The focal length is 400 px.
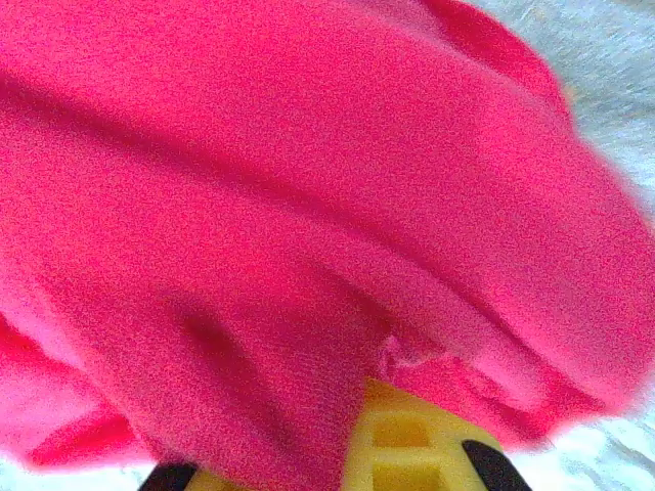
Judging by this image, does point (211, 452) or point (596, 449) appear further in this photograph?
point (596, 449)

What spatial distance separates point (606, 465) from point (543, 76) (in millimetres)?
180

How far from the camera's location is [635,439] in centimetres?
17.9

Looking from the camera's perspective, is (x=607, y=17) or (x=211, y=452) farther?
(x=607, y=17)

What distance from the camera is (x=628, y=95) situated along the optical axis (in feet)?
0.562

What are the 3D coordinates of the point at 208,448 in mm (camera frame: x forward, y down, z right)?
(60, 31, -18)

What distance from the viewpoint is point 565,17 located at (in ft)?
0.581

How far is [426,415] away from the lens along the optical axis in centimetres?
7.1

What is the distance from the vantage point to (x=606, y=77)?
17.3 cm

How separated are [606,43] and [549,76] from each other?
29 millimetres

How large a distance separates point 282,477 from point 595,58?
206 millimetres

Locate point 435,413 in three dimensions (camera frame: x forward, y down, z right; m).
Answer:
(0.072, 0.030, 0.019)

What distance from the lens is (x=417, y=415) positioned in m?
0.071

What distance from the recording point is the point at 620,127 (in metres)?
0.173

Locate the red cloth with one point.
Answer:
(308, 205)

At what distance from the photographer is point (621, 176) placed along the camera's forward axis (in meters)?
0.171

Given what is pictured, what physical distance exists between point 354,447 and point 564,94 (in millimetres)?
185
